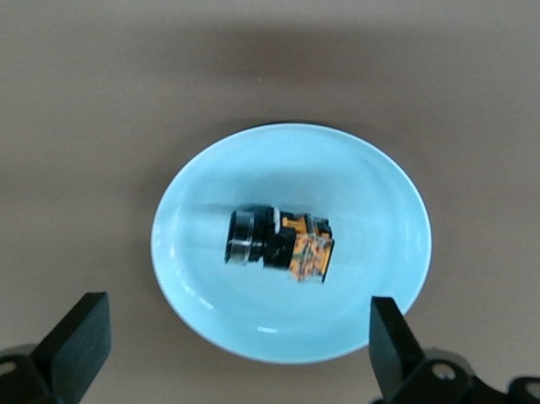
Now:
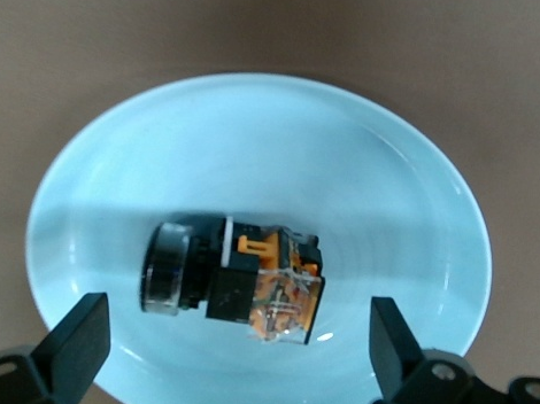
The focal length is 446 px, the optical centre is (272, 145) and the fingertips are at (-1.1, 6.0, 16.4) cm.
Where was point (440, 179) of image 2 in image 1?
[400, 183]
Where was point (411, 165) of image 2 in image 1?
[383, 175]
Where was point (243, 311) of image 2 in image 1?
[286, 261]
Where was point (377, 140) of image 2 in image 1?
[363, 161]
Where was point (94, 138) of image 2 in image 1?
[197, 162]
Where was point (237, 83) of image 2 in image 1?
[283, 128]
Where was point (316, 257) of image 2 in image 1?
[328, 229]
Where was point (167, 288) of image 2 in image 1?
[242, 249]
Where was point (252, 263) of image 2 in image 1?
[291, 232]
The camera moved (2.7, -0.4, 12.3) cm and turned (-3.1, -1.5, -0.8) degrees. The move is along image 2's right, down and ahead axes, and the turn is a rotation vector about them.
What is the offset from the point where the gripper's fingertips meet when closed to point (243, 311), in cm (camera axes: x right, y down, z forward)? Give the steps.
Same point in image 1: (286, 261)
Lens distortion: small
Corrected for the turn = (286, 261) rotated by (3.1, 1.5, 0.8) degrees = (296, 236)
Parallax in y = 236 - 311 = -75 px
Pixels from centre = 236 - 145 = 91 px
Depth = (focal length × move down - pixels from centre × move ahead) / parallax = (446 × (-0.4) - 91 × 12.3) / (-75) = (-178.4 - 1119.3) / (-75) = -1297.7 / (-75) = 17.3 cm
Right of the camera = (x - centre x) × depth / focal length = (243 - 272) × 17.3 / 446 = -1.1 cm
Down from the camera = (y - centre y) × depth / focal length = (311 - 145) × 17.3 / 446 = 6.4 cm
Offset = (right, down, depth) - fingertips = (-1.1, 6.4, 17.3) - (-1.1, 6.0, 16.4) = (0.0, 0.4, 0.9) cm
Is that point where the fingertips would close? maybe
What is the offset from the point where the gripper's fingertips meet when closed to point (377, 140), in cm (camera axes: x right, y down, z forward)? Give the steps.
Same point in image 1: (363, 161)
Lens distortion: small
Corrected for the turn = (363, 161) rotated by (3.1, 1.5, 0.8) degrees = (375, 138)
Parallax in x = 375 - 377 = -2 px, too small to triangulate
Depth ≈ 16.9 cm
Right of the camera = (x - centre x) × depth / focal length = (377 - 272) × 16.9 / 446 = 4.0 cm
Down from the camera = (y - centre y) × depth / focal length = (140 - 145) × 16.9 / 446 = -0.2 cm
Offset = (right, down, depth) - fingertips = (4.0, -0.2, 16.9) - (-1.1, 6.0, 16.4) = (5.1, -6.2, 0.5) cm
Is that point where the fingertips would close? no
